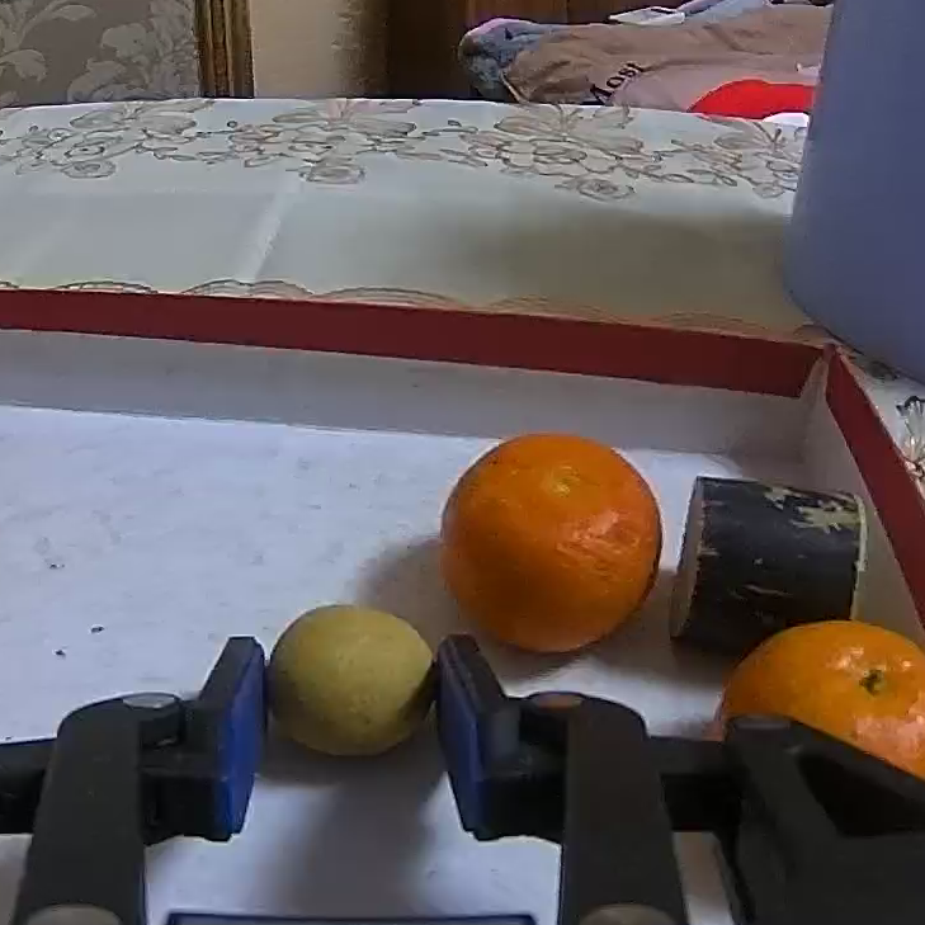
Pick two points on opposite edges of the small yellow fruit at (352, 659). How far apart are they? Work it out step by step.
Actual size ≈ 2.3 cm
Opposite edges: (339, 754), (360, 608)
Size in pixels = √((360 − 339)² + (754 − 608)²) = 148 px
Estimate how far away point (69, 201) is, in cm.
39.0
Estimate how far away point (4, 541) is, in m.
0.209
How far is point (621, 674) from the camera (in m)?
0.173
